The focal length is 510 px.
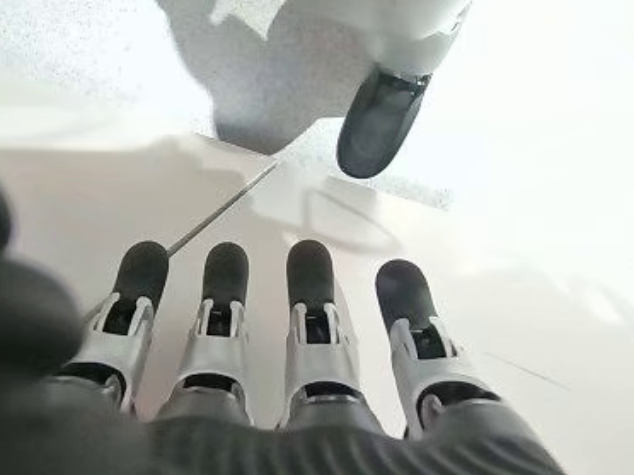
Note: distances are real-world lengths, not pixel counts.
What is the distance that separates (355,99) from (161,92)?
0.222m

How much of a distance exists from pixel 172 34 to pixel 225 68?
0.233ft

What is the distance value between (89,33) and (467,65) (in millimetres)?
420

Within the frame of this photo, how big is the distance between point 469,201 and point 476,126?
3.15 inches

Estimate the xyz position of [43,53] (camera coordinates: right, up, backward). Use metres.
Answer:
(-0.324, 0.221, -0.575)

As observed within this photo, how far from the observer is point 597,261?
24.05 inches

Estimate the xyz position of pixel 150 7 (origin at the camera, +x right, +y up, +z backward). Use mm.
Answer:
(-187, 259, -566)

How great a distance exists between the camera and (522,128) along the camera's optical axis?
589 millimetres

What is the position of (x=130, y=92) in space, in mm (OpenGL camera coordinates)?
(-219, 172, -584)

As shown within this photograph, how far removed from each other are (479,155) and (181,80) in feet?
1.120

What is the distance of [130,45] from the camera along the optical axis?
574 millimetres

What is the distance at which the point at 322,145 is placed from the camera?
595mm

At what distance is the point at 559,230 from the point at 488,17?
0.237m

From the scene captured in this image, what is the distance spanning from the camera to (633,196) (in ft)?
1.964

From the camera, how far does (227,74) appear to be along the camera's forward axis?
58.0cm

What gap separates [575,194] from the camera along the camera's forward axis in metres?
0.601

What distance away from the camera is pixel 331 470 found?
0.204 ft

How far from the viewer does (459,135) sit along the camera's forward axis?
23.32 inches
